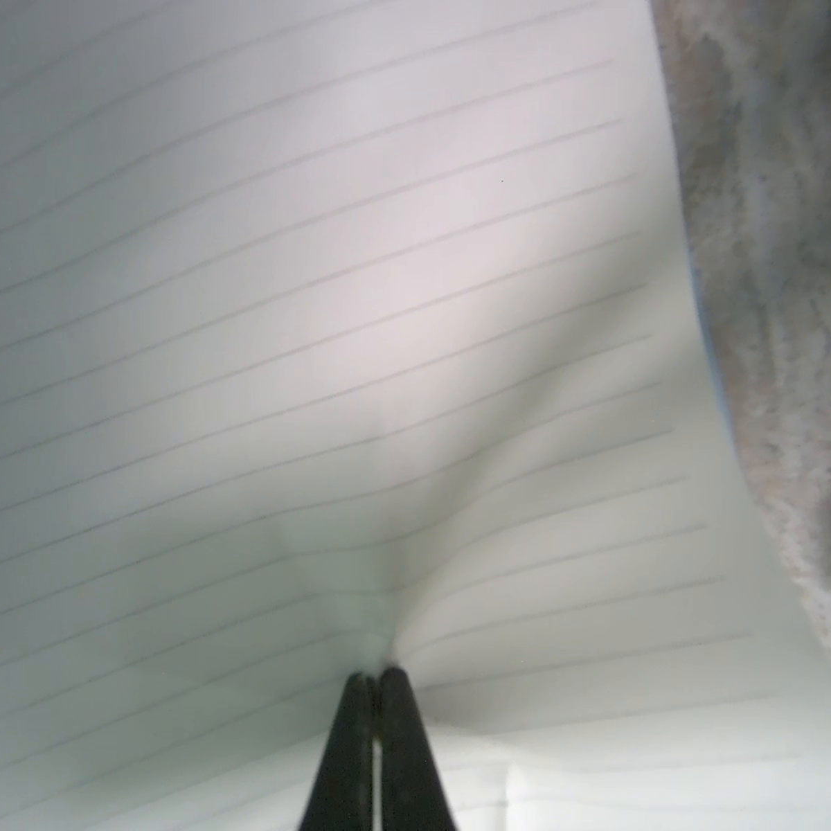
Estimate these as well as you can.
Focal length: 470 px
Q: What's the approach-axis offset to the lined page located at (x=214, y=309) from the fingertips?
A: 0.015 m.
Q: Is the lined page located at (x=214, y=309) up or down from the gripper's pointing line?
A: Up.
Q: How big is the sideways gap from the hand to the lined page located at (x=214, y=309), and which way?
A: Left 0.027 m.
